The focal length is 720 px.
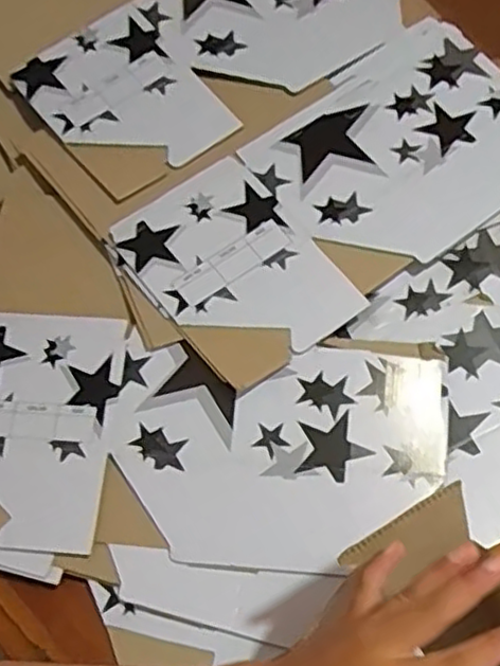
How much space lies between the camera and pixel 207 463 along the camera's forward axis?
0.589 metres

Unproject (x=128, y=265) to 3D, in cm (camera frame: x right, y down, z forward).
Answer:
(-10.5, -5.7, 65.9)

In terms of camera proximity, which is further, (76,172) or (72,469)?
(76,172)

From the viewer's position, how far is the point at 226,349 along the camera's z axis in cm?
61.0

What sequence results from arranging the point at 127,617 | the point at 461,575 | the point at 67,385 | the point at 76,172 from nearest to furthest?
the point at 461,575, the point at 127,617, the point at 67,385, the point at 76,172

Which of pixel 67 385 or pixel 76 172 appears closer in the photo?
pixel 67 385

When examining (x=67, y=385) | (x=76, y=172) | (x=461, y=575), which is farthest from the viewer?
(x=76, y=172)

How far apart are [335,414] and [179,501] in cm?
14.7

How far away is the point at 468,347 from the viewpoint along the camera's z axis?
2.037 ft

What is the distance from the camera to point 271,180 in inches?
27.29

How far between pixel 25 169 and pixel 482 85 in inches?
18.23

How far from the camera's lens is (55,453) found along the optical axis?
612 mm

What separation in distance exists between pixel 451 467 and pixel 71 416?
1.068 feet

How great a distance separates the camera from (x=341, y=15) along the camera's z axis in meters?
0.797

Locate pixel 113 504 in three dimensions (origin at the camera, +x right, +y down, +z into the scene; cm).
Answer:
(-11.1, 14.3, 58.9)

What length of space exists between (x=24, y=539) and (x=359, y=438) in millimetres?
285

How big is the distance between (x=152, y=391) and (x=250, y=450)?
0.329 ft

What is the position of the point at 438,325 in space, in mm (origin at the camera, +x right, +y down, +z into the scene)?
(170, -6, 641)

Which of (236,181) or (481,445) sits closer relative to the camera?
(481,445)

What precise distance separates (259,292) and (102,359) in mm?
147

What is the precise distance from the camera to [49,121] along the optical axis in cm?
74.0

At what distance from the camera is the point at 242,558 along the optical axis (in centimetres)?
55.8

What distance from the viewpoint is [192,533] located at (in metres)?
0.568
